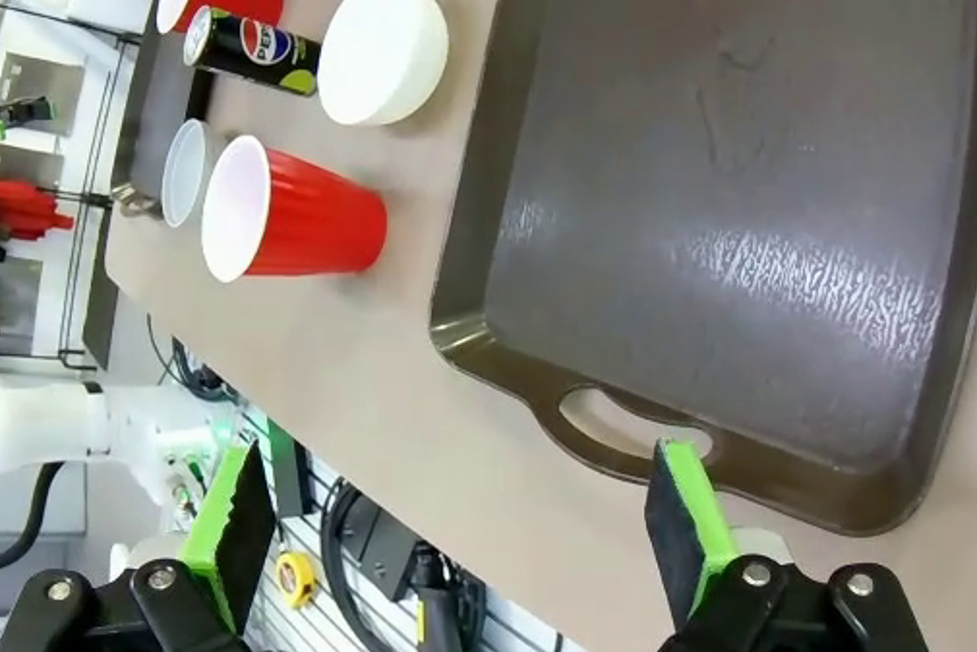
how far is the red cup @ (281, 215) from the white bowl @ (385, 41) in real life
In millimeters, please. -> 141 mm.
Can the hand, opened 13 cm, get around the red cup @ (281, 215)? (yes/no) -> Yes.
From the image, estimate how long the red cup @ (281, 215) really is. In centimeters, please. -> 13.3 cm.
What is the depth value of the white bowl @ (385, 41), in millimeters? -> 466 mm.
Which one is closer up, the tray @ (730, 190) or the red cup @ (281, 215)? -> The tray.
